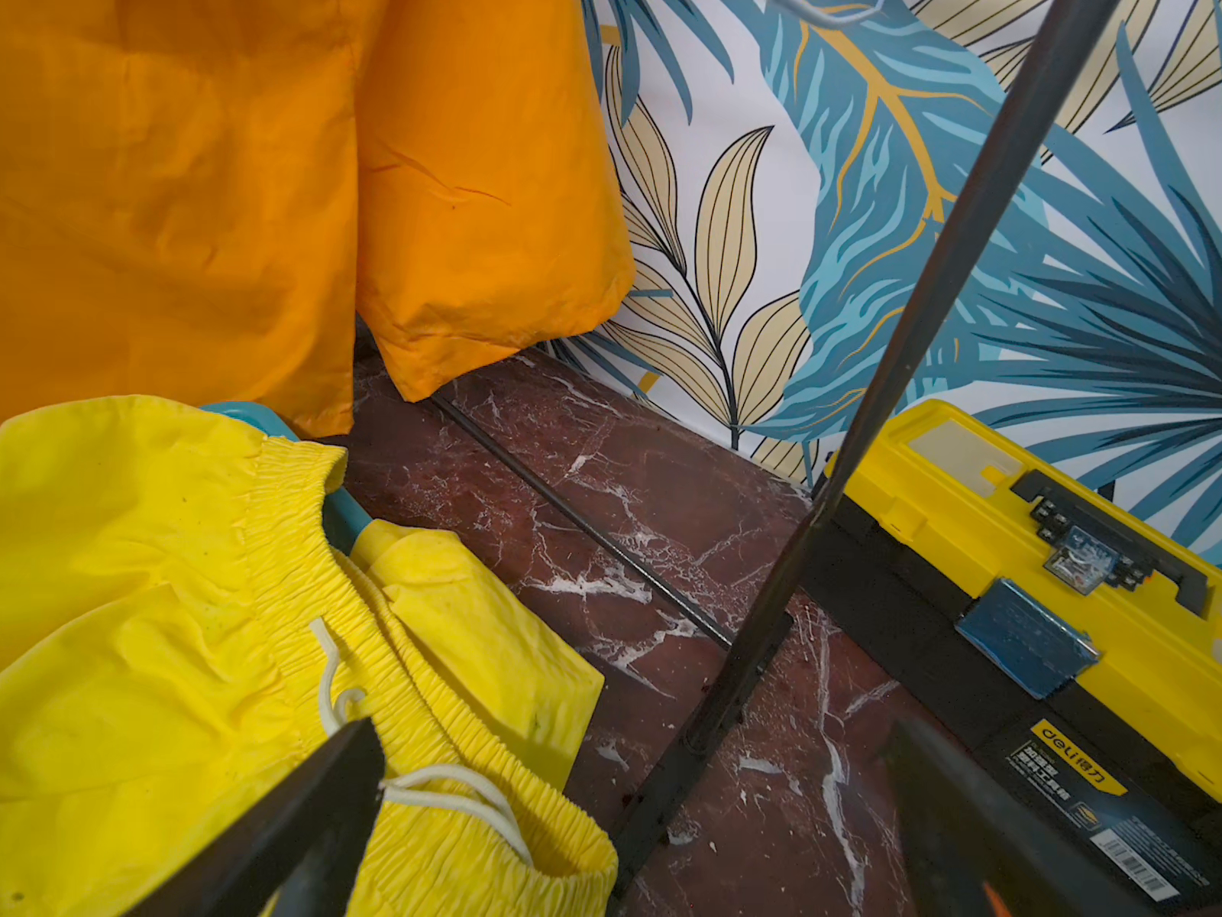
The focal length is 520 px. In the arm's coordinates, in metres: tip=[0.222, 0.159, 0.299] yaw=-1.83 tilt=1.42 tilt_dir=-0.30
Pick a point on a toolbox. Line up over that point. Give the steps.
Toolbox: pixel (1153, 704)
Going straight down, the gripper lands: below the picture
Gap right in the picture ≈ 0.356 m
Gap up in the picture ≈ 0.124 m
Picture right, in the arm's axes = (cos(yaw), sin(yaw)) = (cos(-1.83), sin(-1.83)) = (-0.256, -0.967)
Picture up, in the arm's axes = (-sin(yaw), cos(yaw)) = (0.967, -0.256)
Move = gap right * picture right + gap up * picture up = 0.356 * (-0.256, -0.967) + 0.124 * (0.967, -0.256) = (0.029, -0.376) m
Target = tip + move = (0.222, 0.159) + (0.029, -0.376) = (0.251, -0.217) m
Distance to move = sqrt(0.029^2 + (-0.376)^2) = 0.377 m
Already lined up (within 0.02 m)? 0.377 >= 0.02, so no
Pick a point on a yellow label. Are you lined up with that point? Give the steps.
Yellow label: pixel (1046, 730)
Going straight down, the gripper lands: below the picture
Gap right in the picture ≈ 0.356 m
Gap up in the picture ≈ 0.148 m
Picture right, in the arm's axes = (cos(yaw), sin(yaw)) = (cos(-1.83), sin(-1.83)) = (-0.256, -0.967)
Picture up, in the arm's axes = (-sin(yaw), cos(yaw)) = (0.967, -0.256)
Move = gap right * picture right + gap up * picture up = 0.356 * (-0.256, -0.967) + 0.148 * (0.967, -0.256) = (0.052, -0.382) m
Target = tip + move = (0.222, 0.159) + (0.052, -0.382) = (0.274, -0.223) m
Distance to move = sqrt(0.052^2 + (-0.382)^2) = 0.386 m
Lined up (within 0.02 m)? 0.386 >= 0.02, so no
